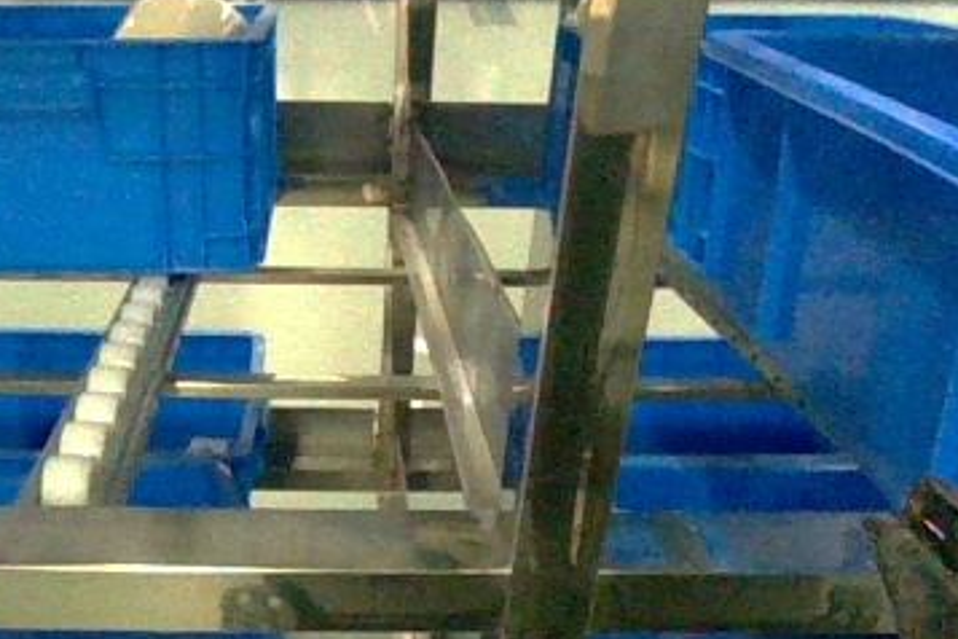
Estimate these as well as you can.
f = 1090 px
### How far apart sideways are the gripper tips and the large blue bin @ [937, 210], and in what direction?
Options: right by 23.5 cm | left by 23.5 cm
right by 23.5 cm

